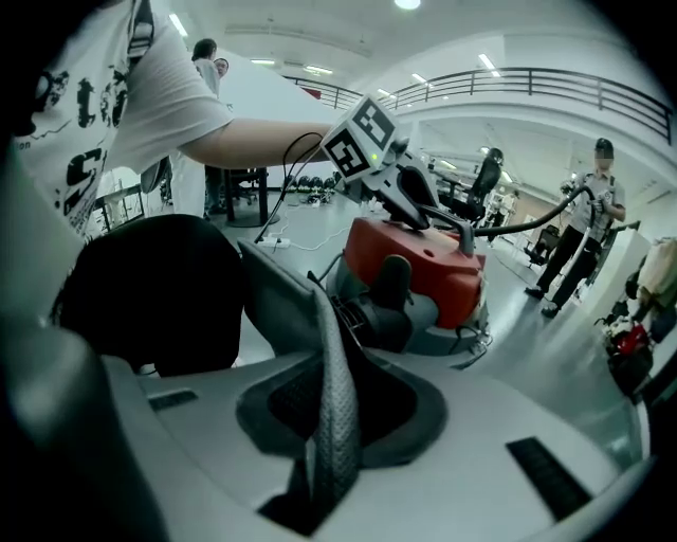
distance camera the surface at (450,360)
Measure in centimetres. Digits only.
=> 17.0
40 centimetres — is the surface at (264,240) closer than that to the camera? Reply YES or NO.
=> NO
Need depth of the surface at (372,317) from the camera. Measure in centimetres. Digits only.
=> 13.7
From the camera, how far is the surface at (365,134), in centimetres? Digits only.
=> 14.0
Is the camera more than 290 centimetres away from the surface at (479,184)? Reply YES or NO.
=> NO
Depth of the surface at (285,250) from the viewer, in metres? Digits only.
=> 1.032
